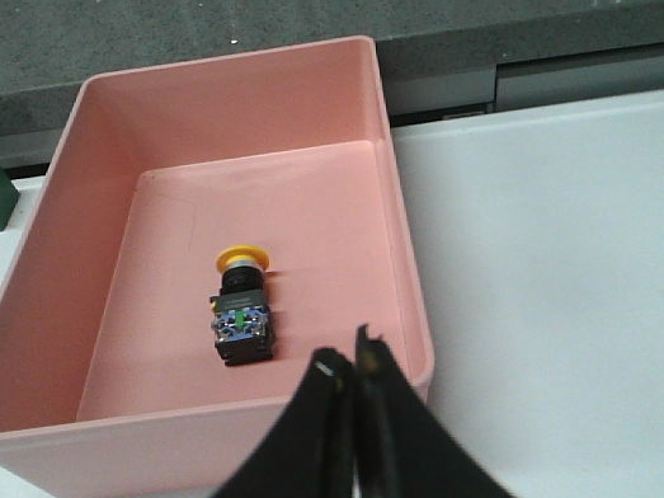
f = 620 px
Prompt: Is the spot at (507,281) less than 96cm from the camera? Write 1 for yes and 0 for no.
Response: 1

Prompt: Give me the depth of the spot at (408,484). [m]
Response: roughly 0.071m

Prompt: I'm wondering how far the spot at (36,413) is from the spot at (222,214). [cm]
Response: roughly 21.2cm

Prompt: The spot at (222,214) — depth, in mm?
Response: roughly 526mm

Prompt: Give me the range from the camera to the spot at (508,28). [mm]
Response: roughly 501mm

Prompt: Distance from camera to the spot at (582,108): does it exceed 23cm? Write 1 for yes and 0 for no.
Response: 1

